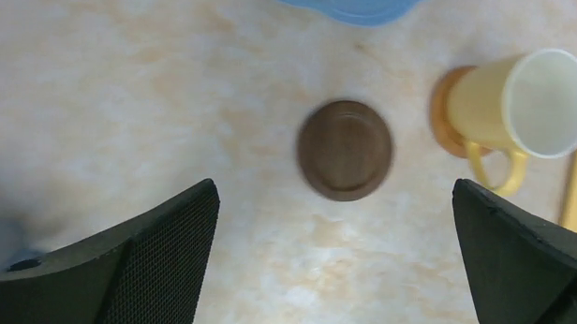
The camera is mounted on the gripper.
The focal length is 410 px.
### Is the width of the brown coaster at (344, 150) larger than 0.2 metres? (Y/N)
N

### Which side of the image would the brown coaster at (344, 150) move toward on its way to the yellow mug, the left or the right?
right

